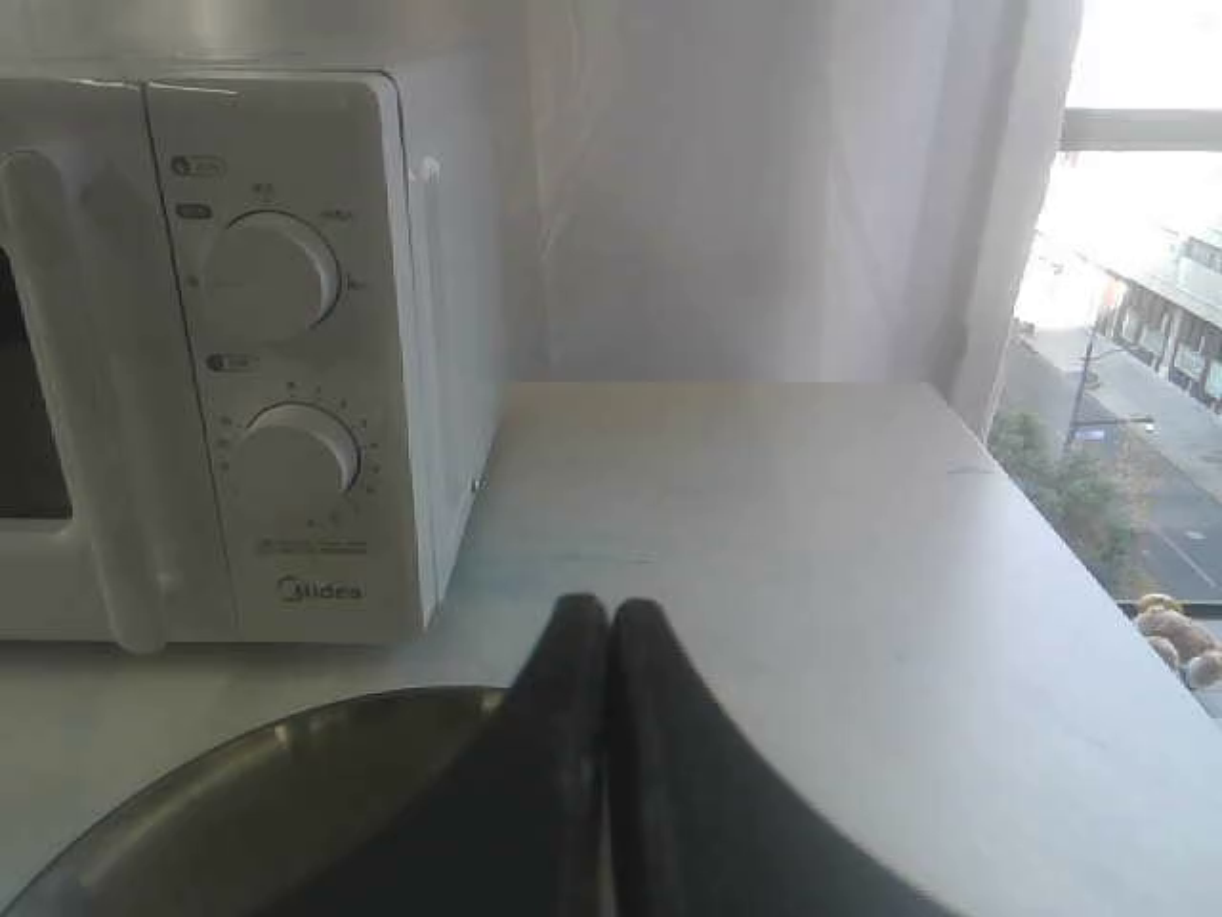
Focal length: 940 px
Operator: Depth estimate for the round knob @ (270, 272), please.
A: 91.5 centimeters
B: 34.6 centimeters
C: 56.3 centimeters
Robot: B
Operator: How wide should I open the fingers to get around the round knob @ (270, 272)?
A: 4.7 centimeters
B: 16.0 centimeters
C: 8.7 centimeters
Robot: A
